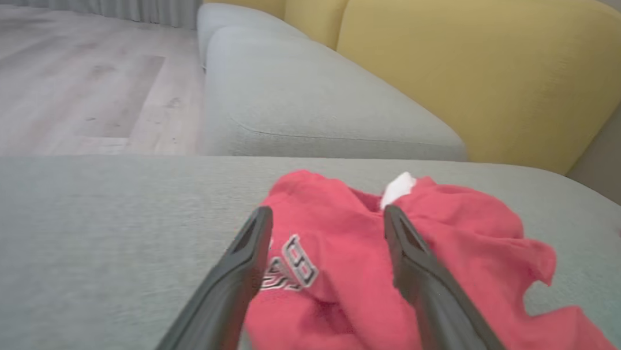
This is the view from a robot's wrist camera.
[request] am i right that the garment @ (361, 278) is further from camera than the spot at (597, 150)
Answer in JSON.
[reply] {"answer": false}
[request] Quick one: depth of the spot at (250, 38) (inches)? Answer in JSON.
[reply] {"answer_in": 39.3}
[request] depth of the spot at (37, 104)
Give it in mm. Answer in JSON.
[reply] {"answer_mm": 1085}
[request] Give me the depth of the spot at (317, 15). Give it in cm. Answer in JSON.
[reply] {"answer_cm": 168.6}
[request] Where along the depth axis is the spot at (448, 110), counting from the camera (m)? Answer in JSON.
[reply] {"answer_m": 0.770}
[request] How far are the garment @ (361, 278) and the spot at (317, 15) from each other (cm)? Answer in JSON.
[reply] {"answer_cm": 183.9}
